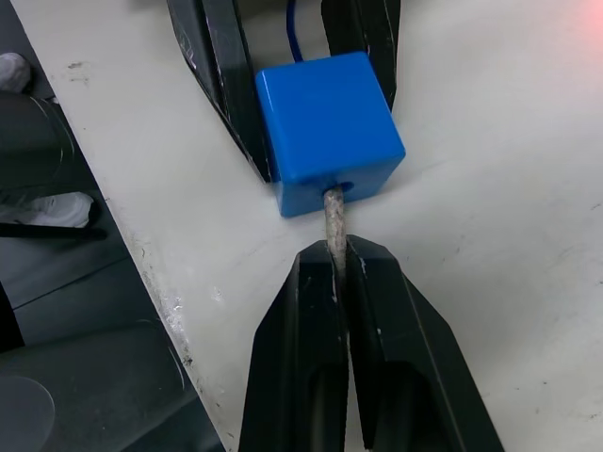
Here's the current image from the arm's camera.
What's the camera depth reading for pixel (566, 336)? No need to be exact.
Around 10 cm.
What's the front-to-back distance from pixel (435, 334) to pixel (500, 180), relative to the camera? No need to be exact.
Around 5 cm.
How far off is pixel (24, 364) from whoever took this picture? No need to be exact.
Around 22 cm.
